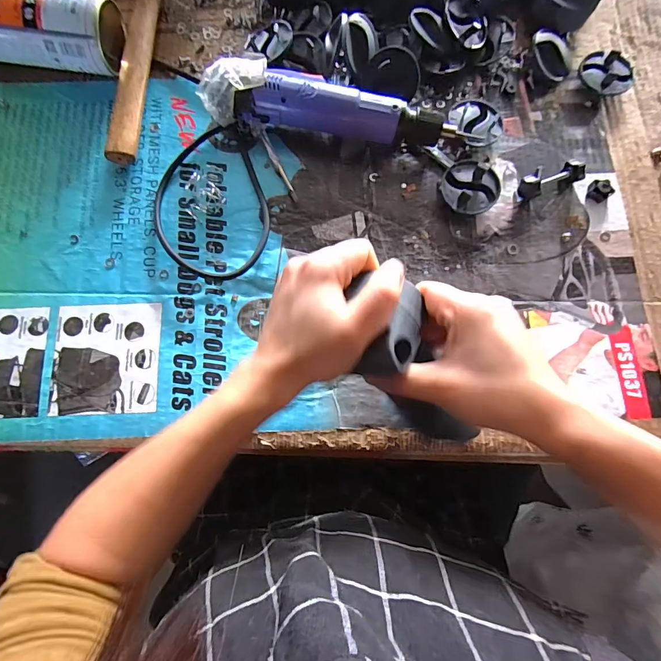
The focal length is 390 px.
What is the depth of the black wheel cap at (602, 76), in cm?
42.6
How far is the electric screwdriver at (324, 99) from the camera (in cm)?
39.2
